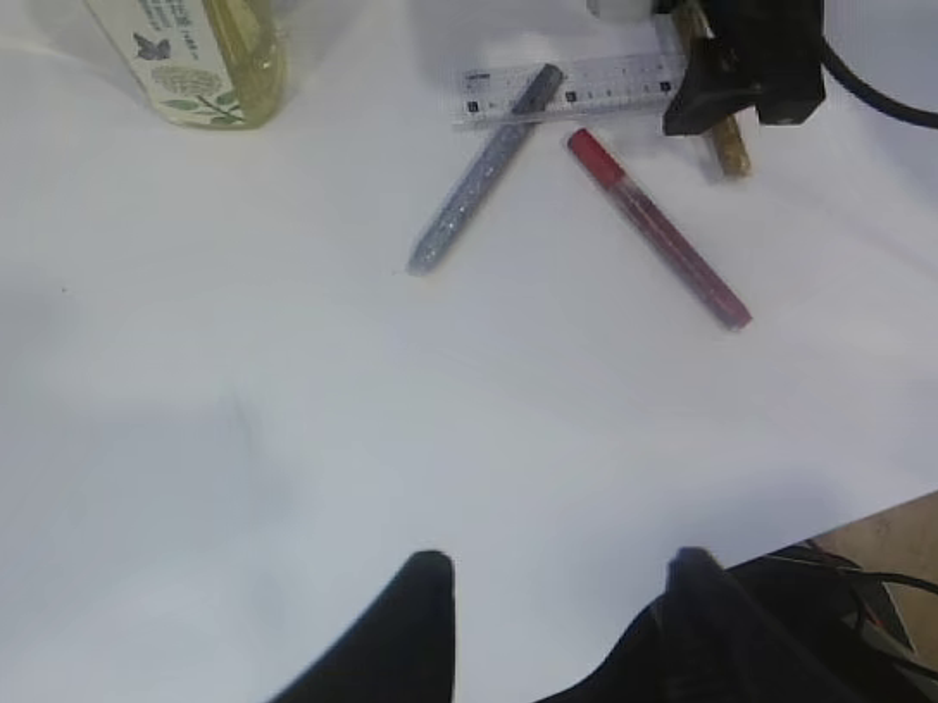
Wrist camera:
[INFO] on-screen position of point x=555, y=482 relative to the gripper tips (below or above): Above
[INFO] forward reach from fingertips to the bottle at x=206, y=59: 27.7cm
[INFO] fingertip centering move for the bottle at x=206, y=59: Left by 14.5cm, then up by 7.1cm
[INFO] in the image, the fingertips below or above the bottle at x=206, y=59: Below
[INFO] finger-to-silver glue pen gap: 34.2cm
